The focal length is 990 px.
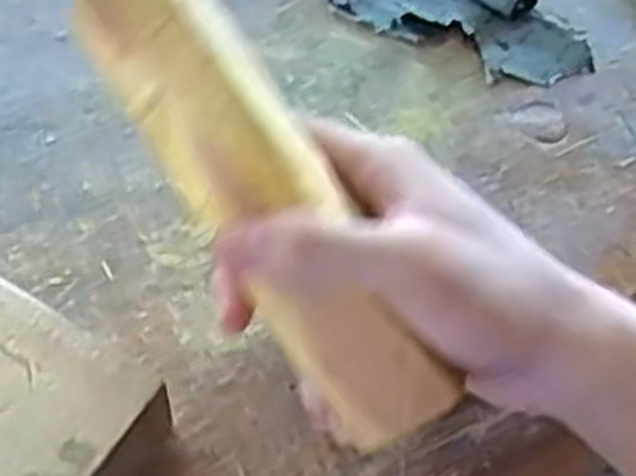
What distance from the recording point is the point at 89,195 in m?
0.411

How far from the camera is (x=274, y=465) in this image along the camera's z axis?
0.354 metres

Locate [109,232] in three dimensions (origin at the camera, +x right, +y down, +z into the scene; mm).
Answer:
(-84, -2, 401)

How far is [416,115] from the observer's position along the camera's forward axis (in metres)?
0.446

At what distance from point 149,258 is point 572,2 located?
254mm

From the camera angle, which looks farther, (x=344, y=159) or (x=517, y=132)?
(x=517, y=132)

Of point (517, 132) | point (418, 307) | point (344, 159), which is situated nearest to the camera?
point (418, 307)

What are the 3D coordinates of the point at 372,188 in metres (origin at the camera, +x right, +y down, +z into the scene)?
(0.019, -0.017, 0.340)

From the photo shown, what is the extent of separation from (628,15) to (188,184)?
28.6 centimetres

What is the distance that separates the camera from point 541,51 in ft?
1.558

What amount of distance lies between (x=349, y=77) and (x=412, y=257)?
0.177m

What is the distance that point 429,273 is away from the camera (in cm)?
29.9

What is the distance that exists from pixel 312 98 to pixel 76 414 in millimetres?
192

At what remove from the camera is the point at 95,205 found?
1.340 ft

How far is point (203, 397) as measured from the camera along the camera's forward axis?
36.5cm

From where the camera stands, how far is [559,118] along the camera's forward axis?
0.453 metres

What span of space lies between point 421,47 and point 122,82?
192mm

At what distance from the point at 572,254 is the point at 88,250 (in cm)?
19.7

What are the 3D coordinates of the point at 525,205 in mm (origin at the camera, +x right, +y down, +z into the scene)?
(89, -14, 426)

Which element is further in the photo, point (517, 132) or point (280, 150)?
point (517, 132)

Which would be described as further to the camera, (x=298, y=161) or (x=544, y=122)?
(x=544, y=122)

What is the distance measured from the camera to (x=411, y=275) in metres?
0.300

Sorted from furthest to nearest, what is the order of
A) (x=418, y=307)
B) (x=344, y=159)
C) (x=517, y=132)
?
(x=517, y=132) → (x=344, y=159) → (x=418, y=307)
